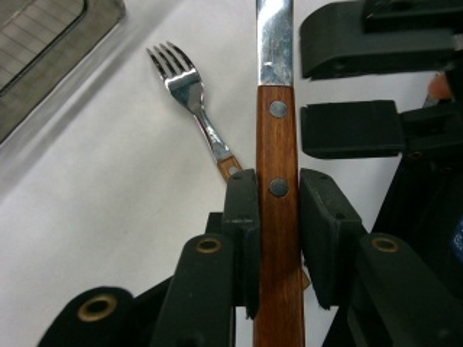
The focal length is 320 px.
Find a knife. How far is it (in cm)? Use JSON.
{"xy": [278, 321], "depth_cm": 8.3}
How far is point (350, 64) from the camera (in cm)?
9.0
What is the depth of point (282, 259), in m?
0.09
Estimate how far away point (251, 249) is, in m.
0.07
